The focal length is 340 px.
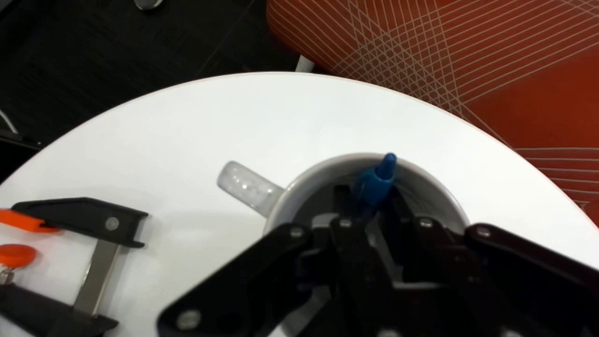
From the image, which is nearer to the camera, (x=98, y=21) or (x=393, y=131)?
(x=393, y=131)

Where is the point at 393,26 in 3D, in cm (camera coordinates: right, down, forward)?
(15.4, -24.2, 58.1)

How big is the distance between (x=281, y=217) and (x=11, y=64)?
137.5cm

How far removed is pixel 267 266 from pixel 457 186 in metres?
0.200

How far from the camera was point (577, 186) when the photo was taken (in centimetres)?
54.6

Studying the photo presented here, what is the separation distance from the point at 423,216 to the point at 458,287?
0.152 feet

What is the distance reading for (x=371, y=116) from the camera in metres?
0.270

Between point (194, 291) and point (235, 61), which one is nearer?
point (194, 291)

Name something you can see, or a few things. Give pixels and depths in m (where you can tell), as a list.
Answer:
- blue pen (374,184): 0.145 m
- mug (451,199)

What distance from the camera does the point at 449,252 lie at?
0.101 metres

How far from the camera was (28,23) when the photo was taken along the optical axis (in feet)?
3.685

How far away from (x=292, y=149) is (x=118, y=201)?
14.2 cm

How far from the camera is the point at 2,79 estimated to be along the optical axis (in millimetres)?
1093

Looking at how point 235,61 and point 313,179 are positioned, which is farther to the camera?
point 235,61

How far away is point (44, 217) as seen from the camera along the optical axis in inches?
10.01

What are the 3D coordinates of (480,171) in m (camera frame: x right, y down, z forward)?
(0.133, 0.002, 0.257)

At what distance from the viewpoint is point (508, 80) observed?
57.8cm

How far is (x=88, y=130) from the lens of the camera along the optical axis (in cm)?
28.1
